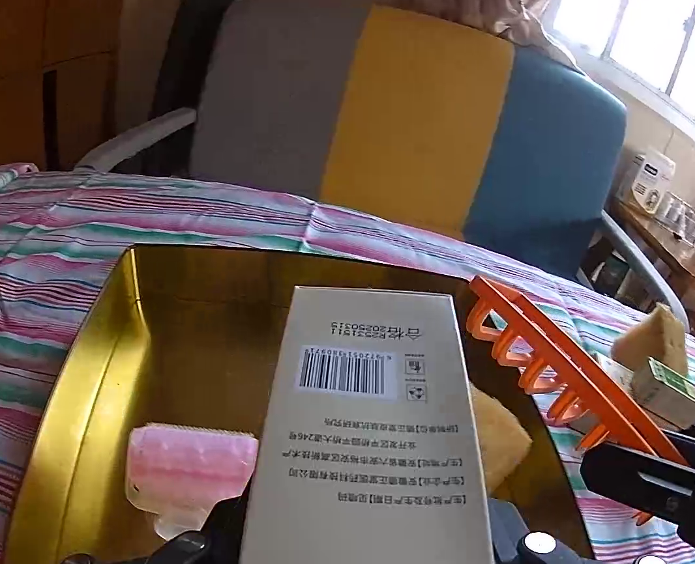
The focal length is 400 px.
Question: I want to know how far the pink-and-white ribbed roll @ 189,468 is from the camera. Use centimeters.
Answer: Roughly 15.6 cm.

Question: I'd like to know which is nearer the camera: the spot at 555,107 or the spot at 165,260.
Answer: The spot at 165,260, by the look of it.

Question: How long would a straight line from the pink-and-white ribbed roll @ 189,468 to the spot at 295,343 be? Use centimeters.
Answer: roughly 9.8 cm

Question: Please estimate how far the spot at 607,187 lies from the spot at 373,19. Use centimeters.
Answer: I get 74.1 cm.

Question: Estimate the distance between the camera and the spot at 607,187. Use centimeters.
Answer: Roughly 90.5 cm from the viewpoint.

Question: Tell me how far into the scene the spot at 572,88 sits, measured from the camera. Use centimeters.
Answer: 83.9 cm from the camera.

